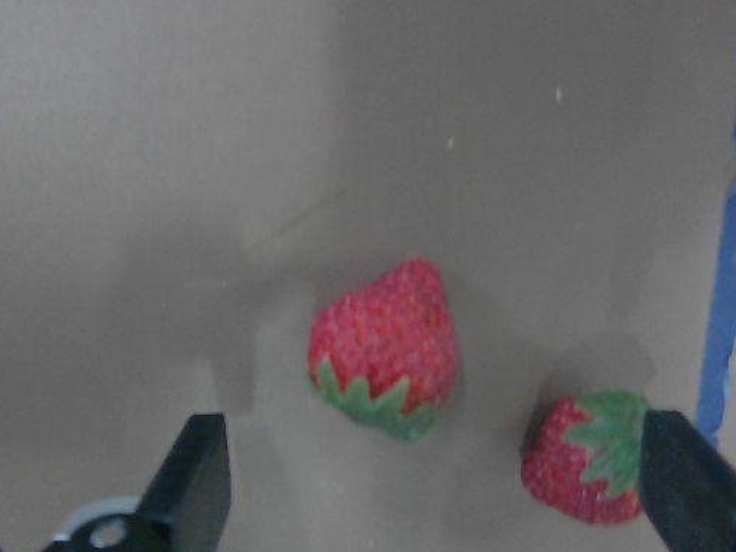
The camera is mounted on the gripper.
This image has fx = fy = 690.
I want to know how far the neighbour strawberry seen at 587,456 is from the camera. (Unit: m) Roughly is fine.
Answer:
The distance between the lens and the neighbour strawberry seen at 587,456 is 0.16 m.
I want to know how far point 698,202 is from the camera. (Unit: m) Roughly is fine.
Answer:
The distance between the lens and point 698,202 is 0.17 m.
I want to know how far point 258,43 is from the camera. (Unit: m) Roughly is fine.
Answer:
The distance between the lens and point 258,43 is 0.13 m.
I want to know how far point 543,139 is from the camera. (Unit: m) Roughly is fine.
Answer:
The distance between the lens and point 543,139 is 0.15 m.
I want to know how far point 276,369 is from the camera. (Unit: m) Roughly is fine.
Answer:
The distance between the lens and point 276,369 is 0.16 m.
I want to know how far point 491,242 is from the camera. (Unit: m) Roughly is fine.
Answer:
The distance between the lens and point 491,242 is 0.16 m.
